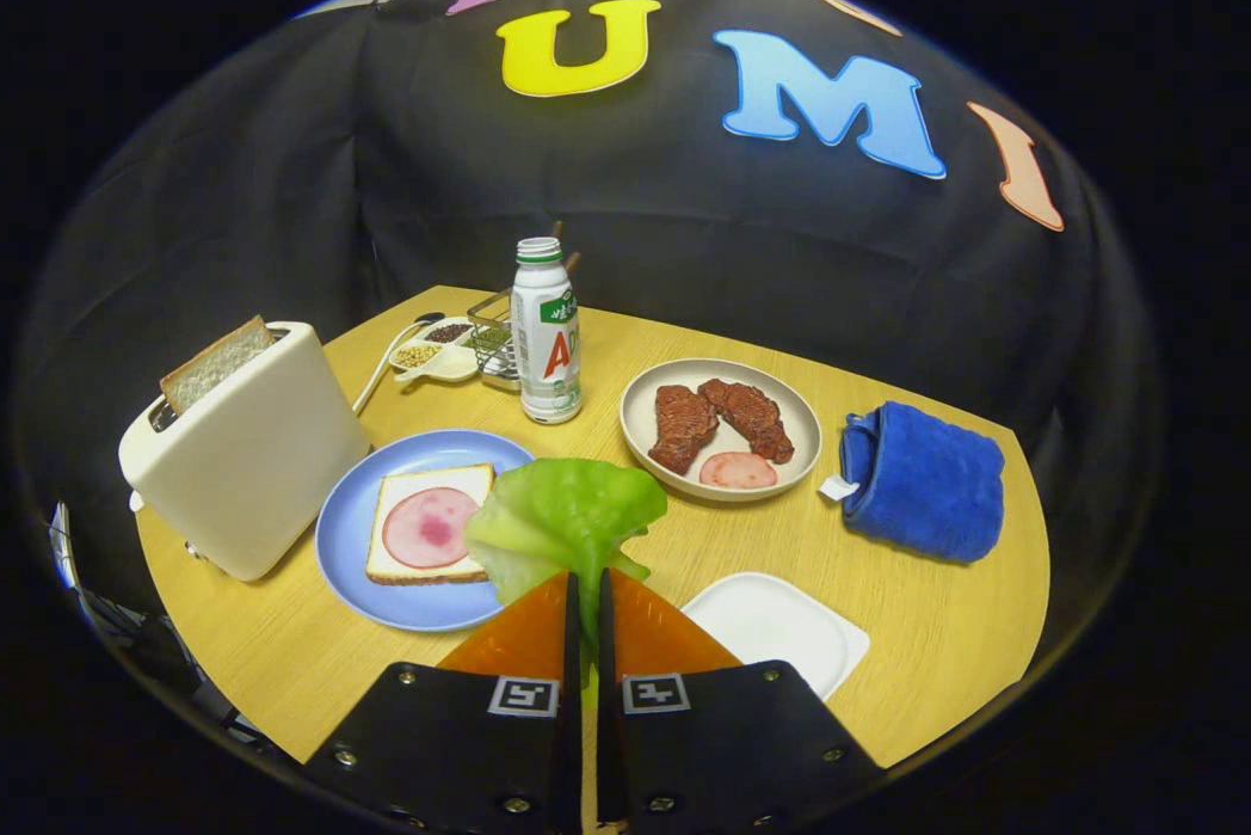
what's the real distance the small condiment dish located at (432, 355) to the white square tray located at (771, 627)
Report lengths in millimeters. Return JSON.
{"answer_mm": 535}
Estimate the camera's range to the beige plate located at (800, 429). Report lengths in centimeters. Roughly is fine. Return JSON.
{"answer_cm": 36}
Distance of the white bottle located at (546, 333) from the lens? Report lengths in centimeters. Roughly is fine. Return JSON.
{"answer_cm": 34}
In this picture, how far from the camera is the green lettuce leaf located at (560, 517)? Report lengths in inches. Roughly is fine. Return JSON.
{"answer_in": 6}
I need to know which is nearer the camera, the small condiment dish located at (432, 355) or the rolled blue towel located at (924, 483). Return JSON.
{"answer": "rolled blue towel"}
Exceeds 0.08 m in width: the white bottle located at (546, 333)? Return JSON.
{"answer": false}
